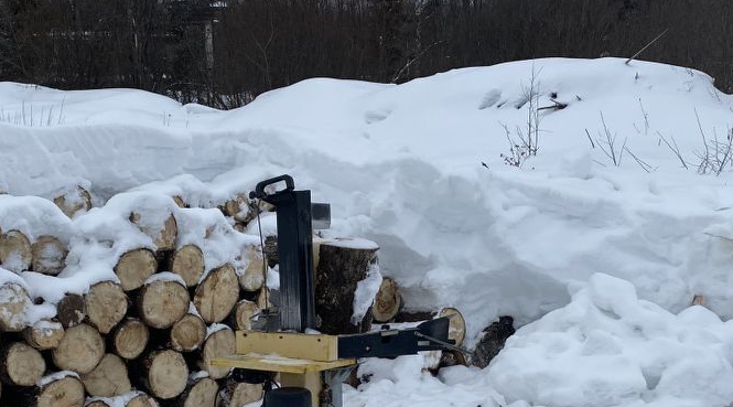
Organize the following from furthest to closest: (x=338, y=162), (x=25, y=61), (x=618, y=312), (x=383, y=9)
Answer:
1. (x=383, y=9)
2. (x=25, y=61)
3. (x=338, y=162)
4. (x=618, y=312)

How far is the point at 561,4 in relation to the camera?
2044 cm

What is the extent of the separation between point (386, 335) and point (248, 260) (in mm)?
2472

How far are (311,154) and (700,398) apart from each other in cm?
341

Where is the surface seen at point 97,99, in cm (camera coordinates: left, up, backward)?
(451, 172, -1362)

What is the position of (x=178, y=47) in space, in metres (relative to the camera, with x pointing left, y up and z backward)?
(4.08, 3.34, -17.73)

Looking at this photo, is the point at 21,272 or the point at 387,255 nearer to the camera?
the point at 21,272

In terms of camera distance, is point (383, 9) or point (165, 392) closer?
point (165, 392)

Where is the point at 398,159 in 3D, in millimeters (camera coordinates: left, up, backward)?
(-248, 340, -6449)

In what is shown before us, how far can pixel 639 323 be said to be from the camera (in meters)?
5.24

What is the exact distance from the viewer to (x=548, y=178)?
674cm

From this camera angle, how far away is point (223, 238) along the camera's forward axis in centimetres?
537

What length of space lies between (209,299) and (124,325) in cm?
62

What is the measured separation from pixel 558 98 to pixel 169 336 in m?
7.02

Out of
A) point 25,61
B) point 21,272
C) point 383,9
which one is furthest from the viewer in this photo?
point 383,9

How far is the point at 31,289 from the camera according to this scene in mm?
4401

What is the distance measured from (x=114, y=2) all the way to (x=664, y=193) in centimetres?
1388

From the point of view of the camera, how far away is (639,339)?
517cm

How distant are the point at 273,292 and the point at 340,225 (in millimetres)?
786

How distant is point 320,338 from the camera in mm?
3084

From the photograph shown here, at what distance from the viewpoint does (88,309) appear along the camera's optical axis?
4.56 meters

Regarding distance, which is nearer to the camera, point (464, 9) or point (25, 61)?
point (25, 61)

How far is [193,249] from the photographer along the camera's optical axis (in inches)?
201
